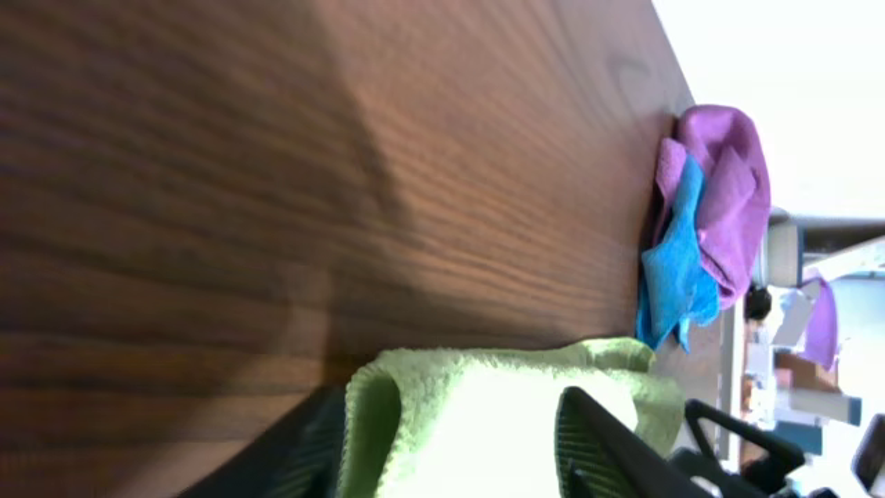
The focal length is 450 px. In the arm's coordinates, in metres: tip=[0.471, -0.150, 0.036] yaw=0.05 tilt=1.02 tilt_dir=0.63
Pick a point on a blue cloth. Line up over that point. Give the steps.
Blue cloth: at (678, 285)
Where the gripper would land: (360, 388)
Offset right in the picture ≈ 0.316 m
Offset up in the picture ≈ 0.014 m
Picture right, in the arm's axes = (cos(yaw), sin(yaw)) = (cos(0.05), sin(0.05)) = (0.999, 0.050)
Picture up, in the arm's axes = (-sin(yaw), cos(yaw)) = (-0.050, 0.999)
Move = offset right × picture right + offset up × picture up = 0.316 × (0.999, 0.050) + 0.014 × (-0.050, 0.999) = (0.315, 0.030) m
New position = tip + move = (0.471, -0.150) + (0.315, 0.030) = (0.786, -0.120) m
Distance to move = √(0.315² + 0.030²) = 0.316 m
Lined up before moving (within 0.02 m)? 0.316 ≥ 0.02, so no
